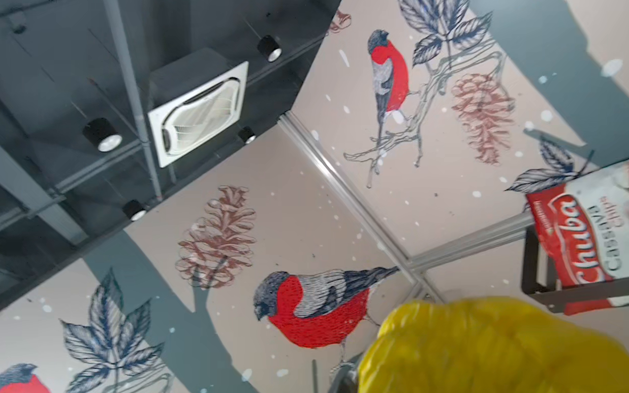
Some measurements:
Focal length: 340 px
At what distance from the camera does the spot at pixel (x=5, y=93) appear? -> 277.7 cm, roughly.
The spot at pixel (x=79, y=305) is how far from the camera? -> About 72.3 cm.
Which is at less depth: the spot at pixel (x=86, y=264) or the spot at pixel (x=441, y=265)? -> That's the spot at pixel (x=86, y=264).
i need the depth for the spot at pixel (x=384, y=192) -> 87.1 cm.
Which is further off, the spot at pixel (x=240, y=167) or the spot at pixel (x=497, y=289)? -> Farther: the spot at pixel (x=240, y=167)
